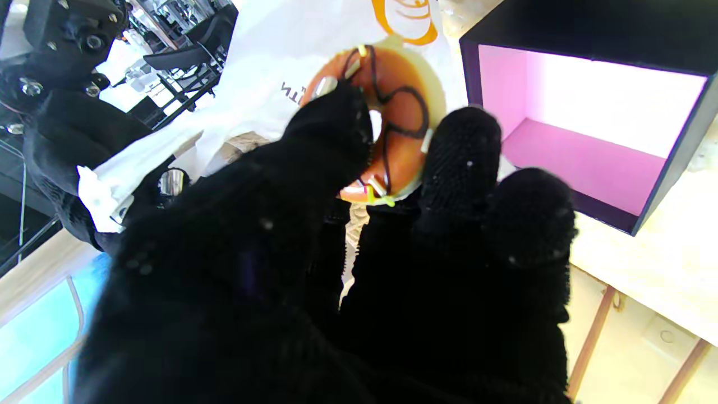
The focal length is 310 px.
Tell me how far into the scene the surface at <611, 145> sits, measured from the camera. Measure in millimeters. Tell me briefly.
About 252 millimetres from the camera.
Could you estimate how far the pink-lined box at <584, 124> is from the camera in millimeters? Tell me briefly.
Around 261 millimetres.
The surface at <583, 284> and the donut at <387, 131>: which is further from the camera? Tell me briefly.
The surface at <583, 284> is the more distant one.
How far into the scene is the surface at <516, 264>, counting from the camera in millimeters? Tell me briefly.
It's 85 millimetres away.
What's the range from the camera to the surface at <199, 378> in millimeters? Tell me briefly.
That's 50 millimetres.
Not the pixel distance, the real one: how far is the pink-lined box at <584, 124> from the donut at <387, 131> in millimeters? Tell me briefly.
Close to 239 millimetres.
Report the depth value at the surface at <702, 326>. Measure in millimeters. Tell me briefly.
Close to 317 millimetres.
Can you tell how far the surface at <546, 28> is from the camera in millimeters? Tell me briefly.
171 millimetres from the camera.
